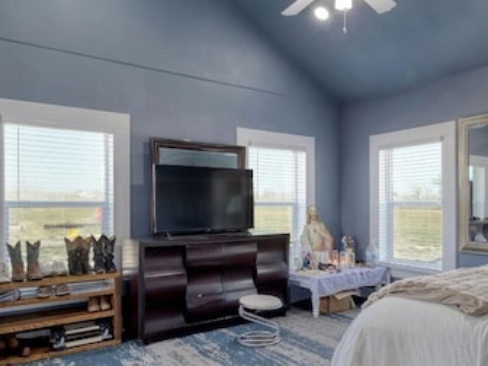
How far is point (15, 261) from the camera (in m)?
3.262
